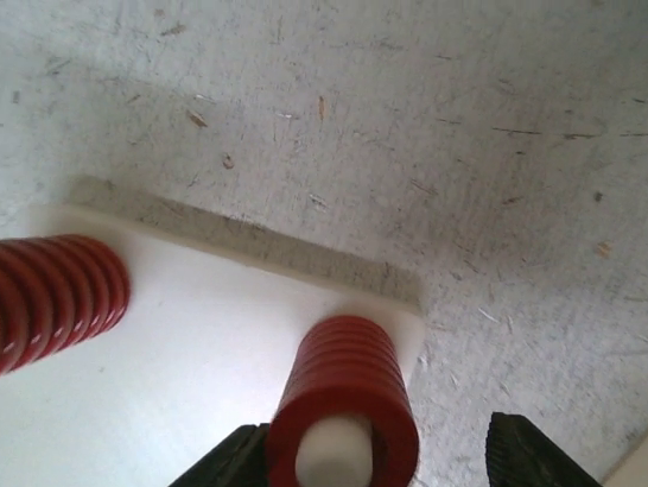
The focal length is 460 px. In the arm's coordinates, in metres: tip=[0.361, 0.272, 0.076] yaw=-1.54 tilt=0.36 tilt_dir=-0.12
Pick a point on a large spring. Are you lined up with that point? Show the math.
Large spring: at (347, 380)
Spot straight below the gripper: (374, 442)
Error right in the picture: about -0.006 m
Error up in the picture: about 0.016 m
Picture right, in the arm's axes = (cos(yaw), sin(yaw)) = (cos(-1.54), sin(-1.54)) = (0.031, -1.000)
Picture up, in the arm's axes = (-sin(yaw), cos(yaw)) = (1.000, 0.031)
Move = error right * picture right + error up * picture up = -0.006 * (0.031, -1.000) + 0.016 * (1.000, 0.031) = (0.016, 0.006) m
Target = tip + move = (0.361, 0.272) + (0.016, 0.006) = (0.377, 0.278) m
Distance to move = sqrt(0.016^2 + 0.006^2) = 0.017 m
Lined up (within 0.02 m)? 0.017 < 0.02, so yes
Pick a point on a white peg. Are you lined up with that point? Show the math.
White peg: at (332, 467)
Spot straight below the gripper: (374, 442)
Error right in the picture: about -0.008 m
Error up in the picture: about 0.003 m
Picture right, in the arm's axes = (cos(yaw), sin(yaw)) = (cos(-1.54), sin(-1.54)) = (0.031, -1.000)
Picture up, in the arm's axes = (-sin(yaw), cos(yaw)) = (1.000, 0.031)
Move = error right * picture right + error up * picture up = -0.008 * (0.031, -1.000) + 0.003 * (1.000, 0.031) = (0.003, 0.008) m
Target = tip + move = (0.361, 0.272) + (0.003, 0.008) = (0.364, 0.280) m
Distance to move = sqrt(0.003^2 + 0.008^2) = 0.009 m
Lined up (within 0.02 m)? 0.009 < 0.02, so yes
